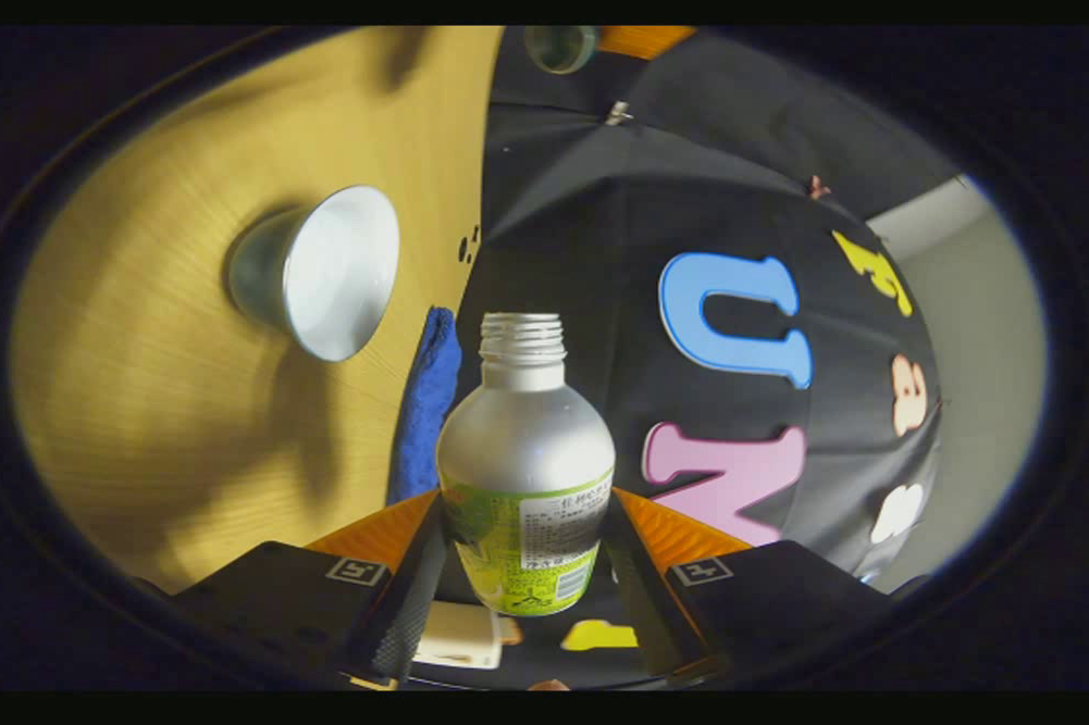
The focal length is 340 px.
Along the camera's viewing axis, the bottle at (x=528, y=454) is 9.4 centimetres out.
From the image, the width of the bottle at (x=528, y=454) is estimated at 5.6 centimetres.
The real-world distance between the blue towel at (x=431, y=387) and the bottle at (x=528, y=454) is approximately 35.9 centimetres.
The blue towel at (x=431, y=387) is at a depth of 43.1 centimetres.
